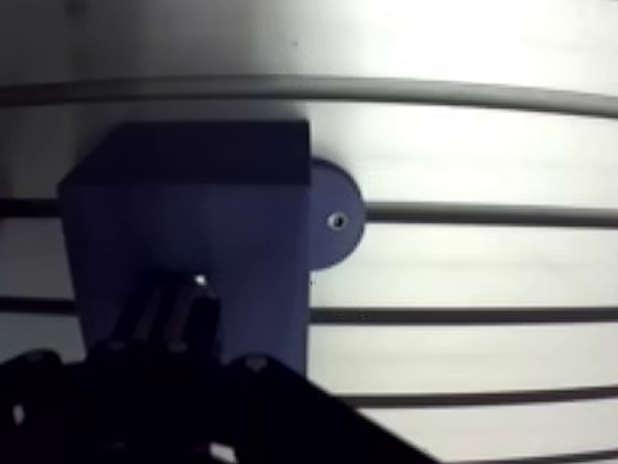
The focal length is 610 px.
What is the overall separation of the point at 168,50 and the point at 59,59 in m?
0.044

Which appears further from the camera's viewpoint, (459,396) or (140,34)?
(459,396)

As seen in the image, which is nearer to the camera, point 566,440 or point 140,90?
point 140,90

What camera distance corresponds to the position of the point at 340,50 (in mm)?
218

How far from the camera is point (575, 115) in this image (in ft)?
0.751

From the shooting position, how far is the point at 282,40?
0.216 m

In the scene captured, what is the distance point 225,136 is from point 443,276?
0.369 feet

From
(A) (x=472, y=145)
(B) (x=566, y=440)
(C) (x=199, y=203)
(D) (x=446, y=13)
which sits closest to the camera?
(C) (x=199, y=203)

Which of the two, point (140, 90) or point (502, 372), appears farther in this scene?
point (502, 372)

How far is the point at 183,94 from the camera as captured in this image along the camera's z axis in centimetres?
23.0

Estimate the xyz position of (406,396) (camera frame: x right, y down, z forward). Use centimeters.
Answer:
(4.9, 8.2, 29.6)

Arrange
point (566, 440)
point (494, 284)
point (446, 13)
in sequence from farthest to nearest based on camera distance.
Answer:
point (566, 440) → point (494, 284) → point (446, 13)

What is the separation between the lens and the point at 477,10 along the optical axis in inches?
8.30

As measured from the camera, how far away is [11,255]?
10.05 inches

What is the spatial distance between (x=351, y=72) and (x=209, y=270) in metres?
0.093

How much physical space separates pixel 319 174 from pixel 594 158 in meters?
0.117

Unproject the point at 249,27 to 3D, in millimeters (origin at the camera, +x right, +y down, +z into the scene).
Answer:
(-21, -75, 214)

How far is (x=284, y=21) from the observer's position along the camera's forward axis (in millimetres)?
213

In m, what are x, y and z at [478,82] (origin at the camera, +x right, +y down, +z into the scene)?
(0.065, -0.057, 0.222)

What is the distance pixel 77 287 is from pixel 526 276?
0.187m

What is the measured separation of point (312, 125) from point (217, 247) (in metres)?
0.077

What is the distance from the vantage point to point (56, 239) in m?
0.253

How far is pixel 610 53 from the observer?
216 mm
